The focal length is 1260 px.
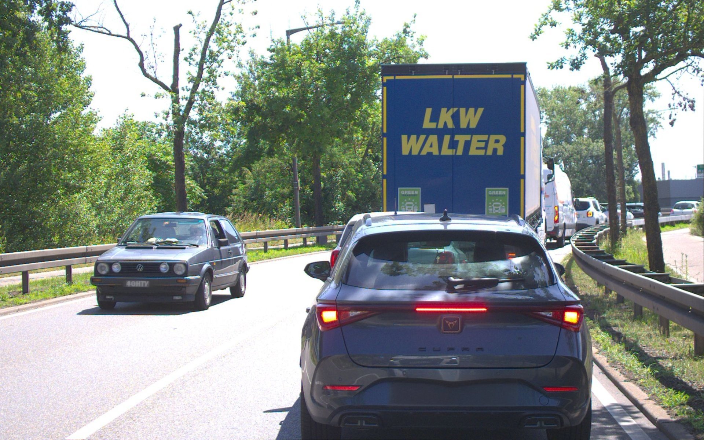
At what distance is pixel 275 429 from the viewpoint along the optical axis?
8591 millimetres

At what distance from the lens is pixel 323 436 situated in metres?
7.39

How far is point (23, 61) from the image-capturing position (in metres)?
21.0

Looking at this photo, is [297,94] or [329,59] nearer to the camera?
[297,94]

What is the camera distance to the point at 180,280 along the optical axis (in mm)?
17992

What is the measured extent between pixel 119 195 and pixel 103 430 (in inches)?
1277

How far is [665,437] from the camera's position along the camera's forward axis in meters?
8.24

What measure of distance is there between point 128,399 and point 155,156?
3627 centimetres

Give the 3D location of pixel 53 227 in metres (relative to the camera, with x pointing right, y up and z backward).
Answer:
(-7.99, -0.32, -33.85)

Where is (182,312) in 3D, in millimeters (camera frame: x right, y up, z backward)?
(-2378, -1373, -17818)

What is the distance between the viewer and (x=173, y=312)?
1778 cm

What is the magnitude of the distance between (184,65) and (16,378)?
2186cm

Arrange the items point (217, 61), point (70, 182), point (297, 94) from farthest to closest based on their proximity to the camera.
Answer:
point (297, 94)
point (70, 182)
point (217, 61)

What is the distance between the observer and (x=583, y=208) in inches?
1769

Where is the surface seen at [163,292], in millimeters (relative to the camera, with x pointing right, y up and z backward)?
(-2745, -1126, -18531)

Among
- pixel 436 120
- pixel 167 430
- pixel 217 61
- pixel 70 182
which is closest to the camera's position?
pixel 167 430

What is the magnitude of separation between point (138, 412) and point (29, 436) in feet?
3.96

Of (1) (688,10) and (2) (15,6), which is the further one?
(2) (15,6)

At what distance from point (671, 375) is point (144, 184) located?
32.5 meters

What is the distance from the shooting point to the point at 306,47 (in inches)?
1698

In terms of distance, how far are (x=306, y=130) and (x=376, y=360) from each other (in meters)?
35.8

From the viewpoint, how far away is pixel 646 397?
963 cm

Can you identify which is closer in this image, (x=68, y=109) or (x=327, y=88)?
(x=68, y=109)
